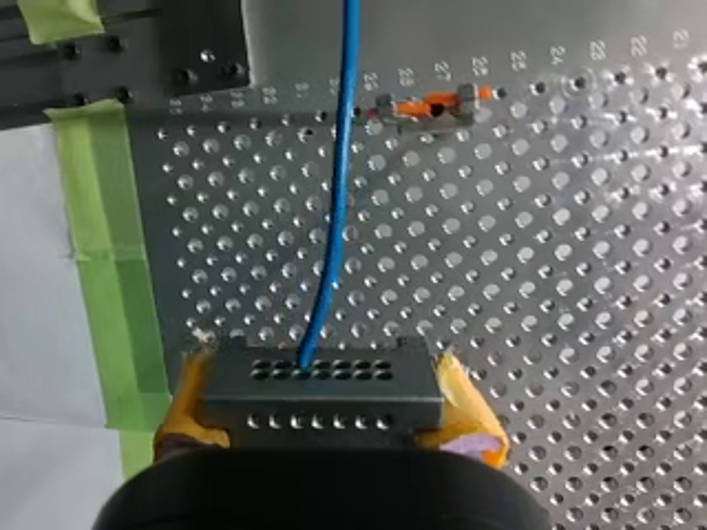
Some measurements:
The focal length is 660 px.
How far off is the spot at pixel (146, 138) from whoever took this picture? Around 16.1 inches.
From the camera, how far is the spot at pixel (252, 290)? Around 16.4 inches.
Now find how far the spot at pixel (16, 164) is from the spot at pixel (480, 387). Around 13.0 inches.
Estimate the camera's range to the spot at pixel (504, 230). Around 15.2 inches.
please estimate depth for the spot at pixel (16, 164) Around 16.8 inches.
Report the depth value at the spot at pixel (480, 387). Around 16.0 inches.
How far from the spot at pixel (252, 290) is the spot at pixel (275, 219)? Around 1.9 inches.
What is the depth value of the spot at pixel (275, 219)? Around 16.0 inches.
